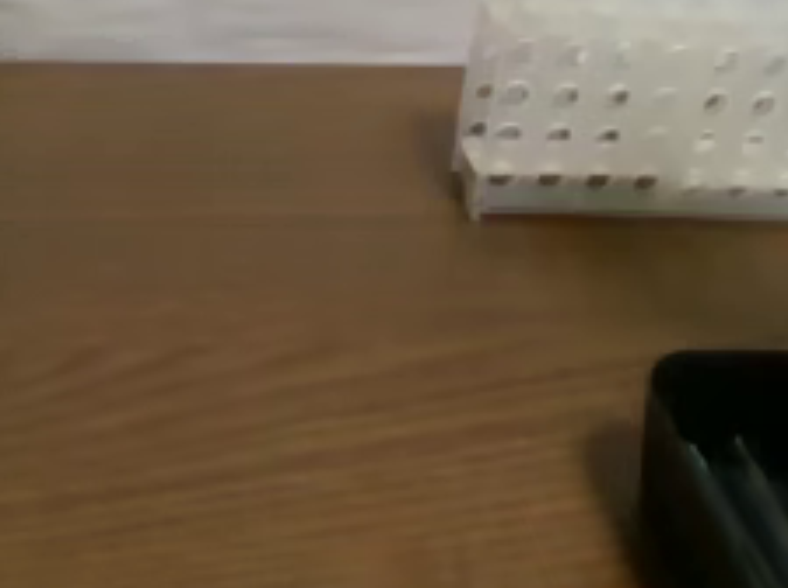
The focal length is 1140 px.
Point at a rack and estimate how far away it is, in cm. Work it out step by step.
Pixel: (663, 110)
Edge pixels: (676, 214), (682, 4)
Size in the image = sqrt((682 - 676)^2 + (214 - 4)^2) = 210 px
Actual size ≈ 9.4 cm
Depth = focal length * actual size / size in the image = 1140 * 9.4 / 210 = 51.0 cm
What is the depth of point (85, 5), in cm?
61.6
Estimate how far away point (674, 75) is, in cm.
47.7
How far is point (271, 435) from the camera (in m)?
0.375
